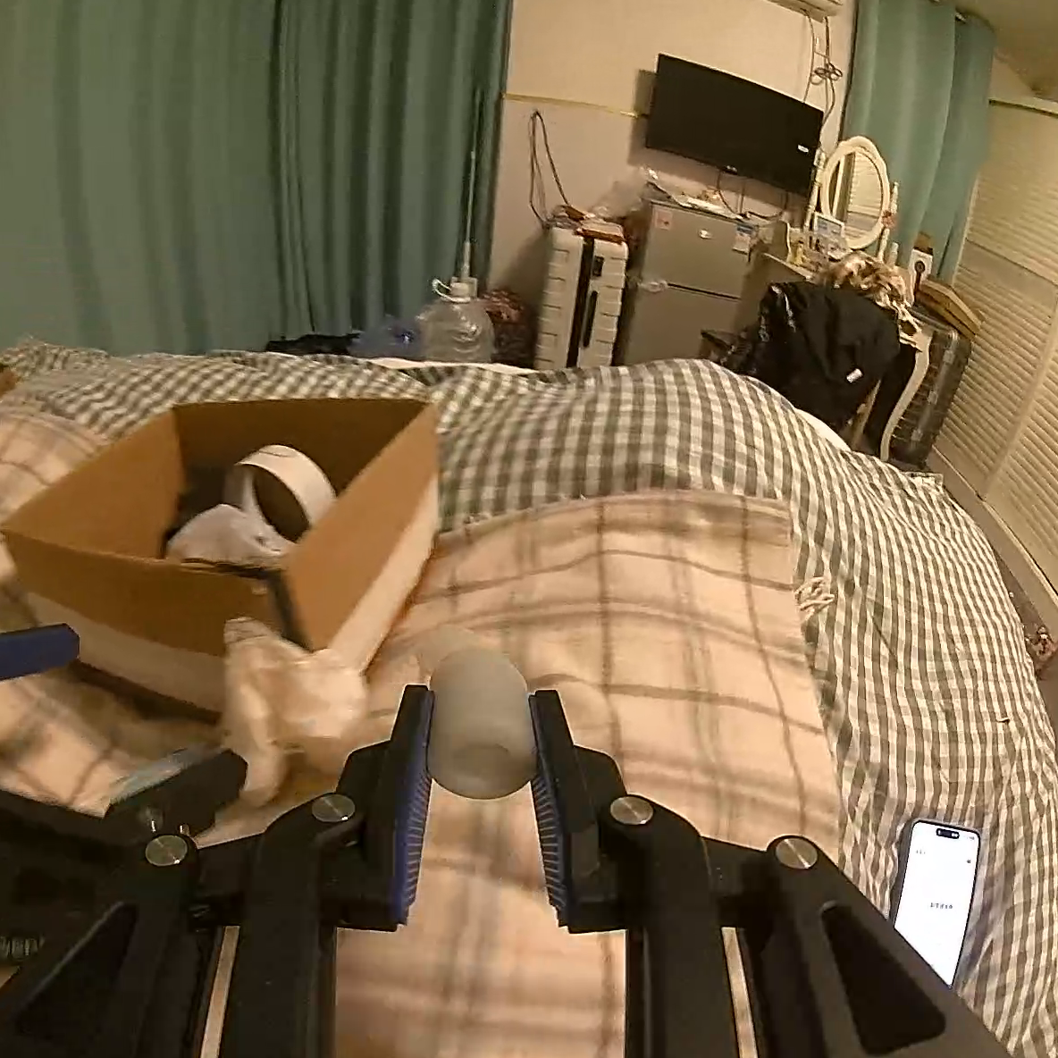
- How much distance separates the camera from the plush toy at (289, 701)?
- 17.8cm
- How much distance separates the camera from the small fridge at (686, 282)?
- 167.6cm
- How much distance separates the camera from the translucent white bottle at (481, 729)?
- 10.1cm
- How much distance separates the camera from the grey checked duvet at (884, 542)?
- 38.2cm
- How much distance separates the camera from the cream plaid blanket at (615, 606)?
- 27.9cm
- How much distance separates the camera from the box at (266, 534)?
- 31.0cm
